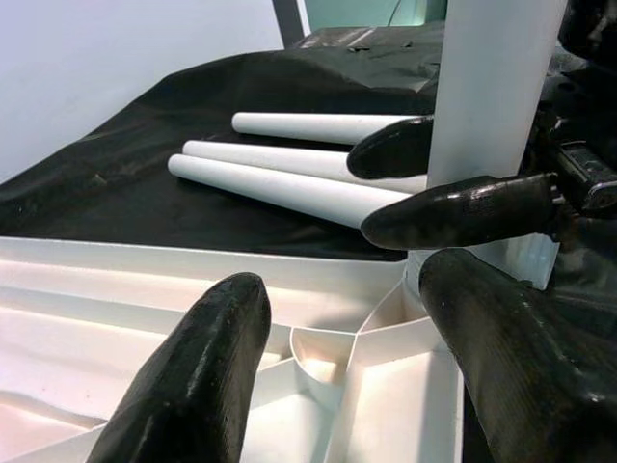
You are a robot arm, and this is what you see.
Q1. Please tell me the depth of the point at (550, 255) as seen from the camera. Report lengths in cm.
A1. It's 17.5 centimetres away.

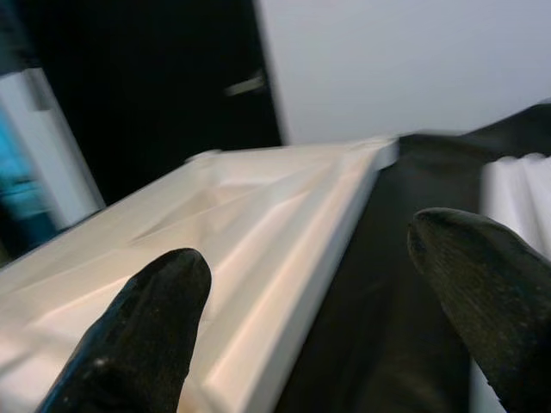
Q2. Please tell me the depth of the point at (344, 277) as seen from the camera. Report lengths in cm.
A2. It's 29.9 centimetres away.

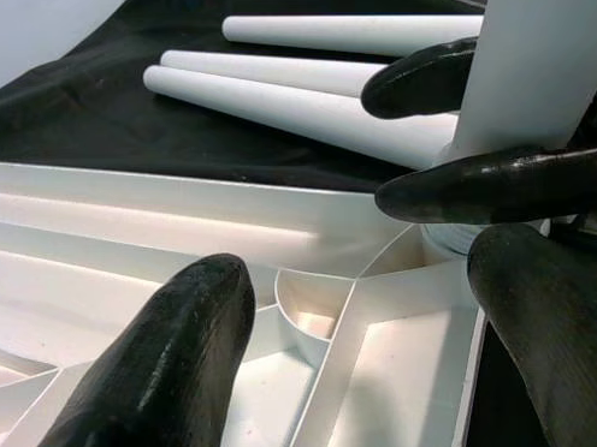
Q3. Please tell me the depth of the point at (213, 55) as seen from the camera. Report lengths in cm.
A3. It's 41.9 centimetres away.

